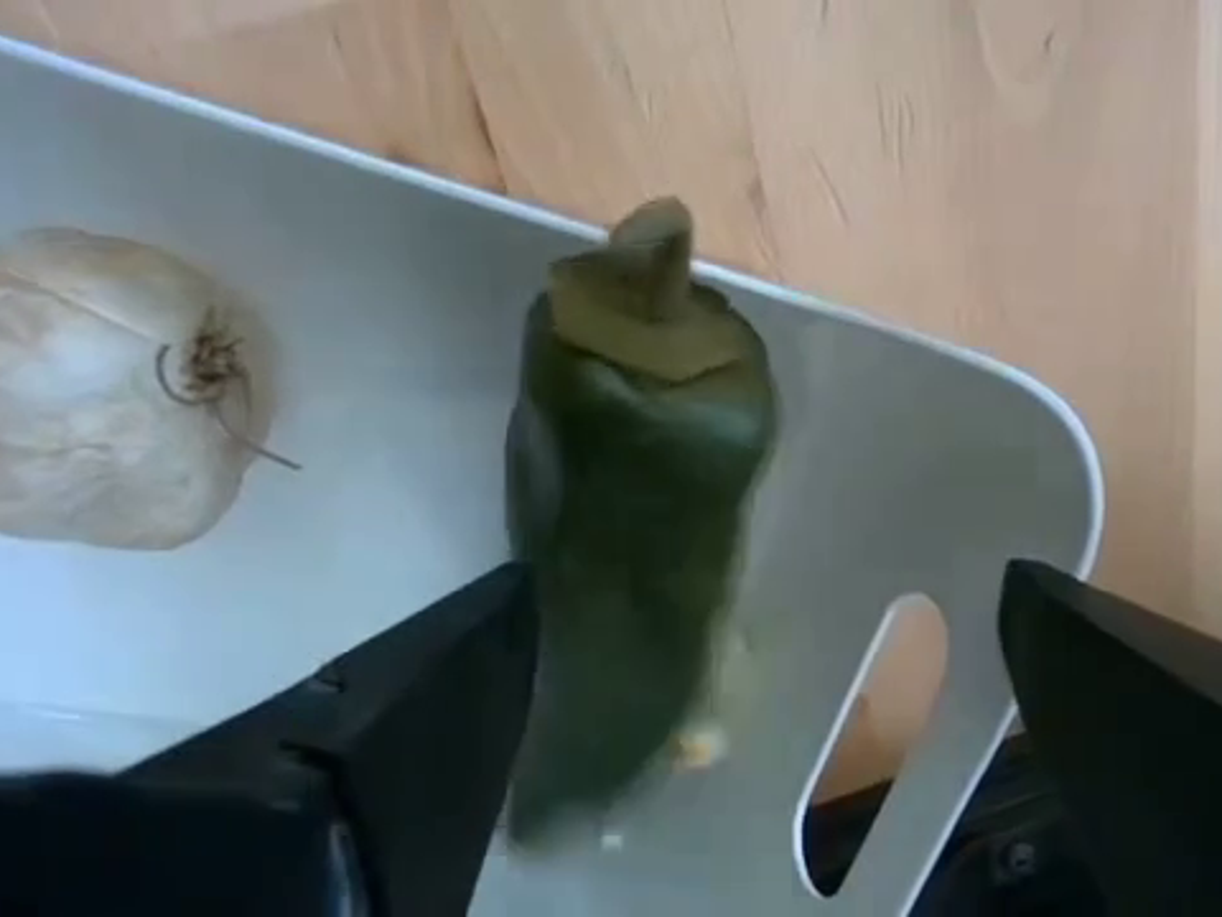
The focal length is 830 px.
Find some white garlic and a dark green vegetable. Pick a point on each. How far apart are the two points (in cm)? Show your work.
White garlic: pixel (85, 403), depth ≈ 10.4 cm
Dark green vegetable: pixel (645, 419), depth ≈ 9.5 cm
Difference in the image plane ≈ 7.2 cm
Depth difference = 10.4 - 9.5 = 0.9 cm
Straight-line distance = √(difference in the image plane² + depth difference²) = √(7.2² + 0.9²) = 7.3 cm
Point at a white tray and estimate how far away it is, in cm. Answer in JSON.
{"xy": [80, 650], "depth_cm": 16.7}
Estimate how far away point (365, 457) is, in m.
0.165
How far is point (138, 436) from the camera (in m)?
0.108
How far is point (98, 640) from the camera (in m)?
0.167
